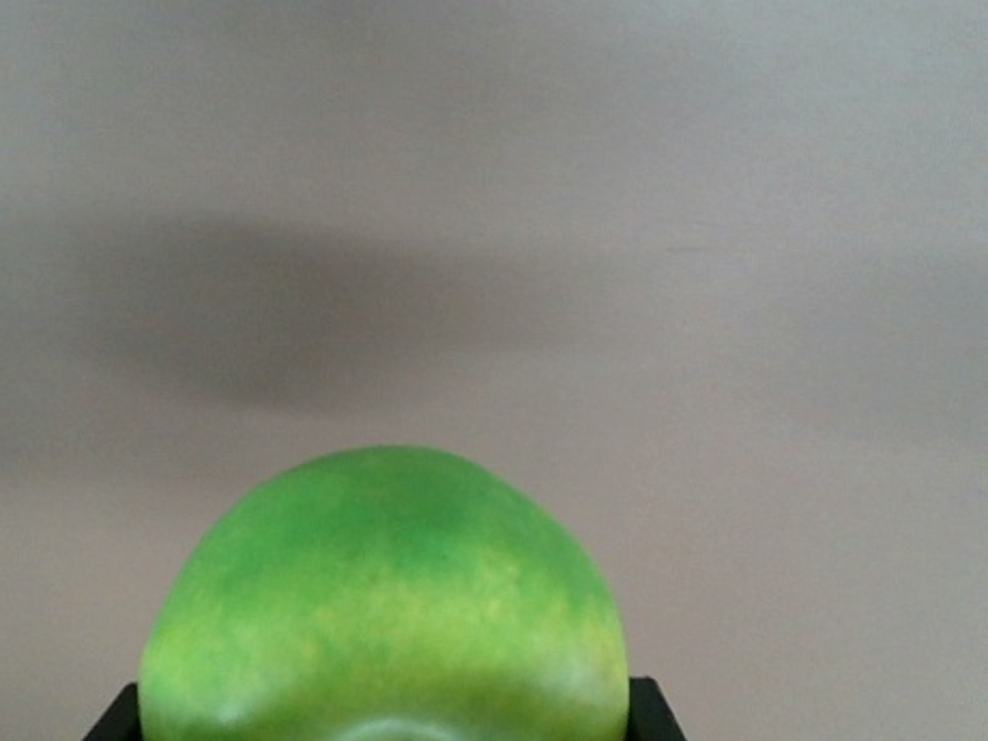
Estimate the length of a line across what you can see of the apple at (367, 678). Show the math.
Real span ~ 7.5 cm
Endpoints: (140, 678), (626, 678)
Span in the image = 626 - 140 = 486 px
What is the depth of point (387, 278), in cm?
33.1
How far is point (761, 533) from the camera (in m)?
0.38
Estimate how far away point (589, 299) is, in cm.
32.9
